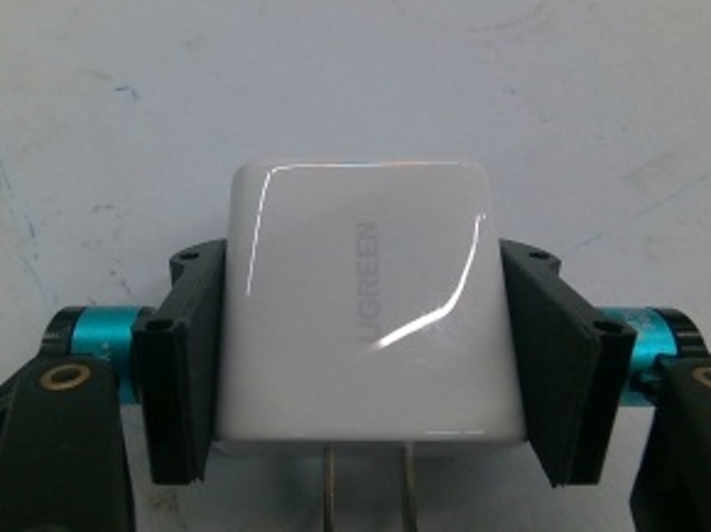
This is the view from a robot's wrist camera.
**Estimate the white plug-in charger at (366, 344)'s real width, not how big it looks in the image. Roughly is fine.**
4 cm

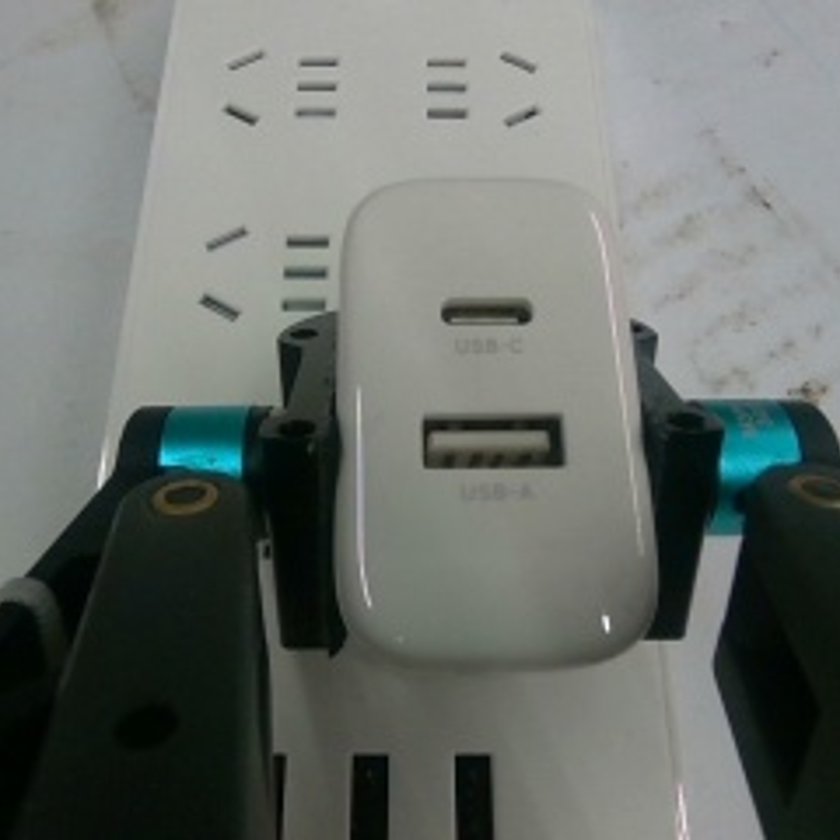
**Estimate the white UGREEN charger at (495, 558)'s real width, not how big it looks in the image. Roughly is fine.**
4 cm

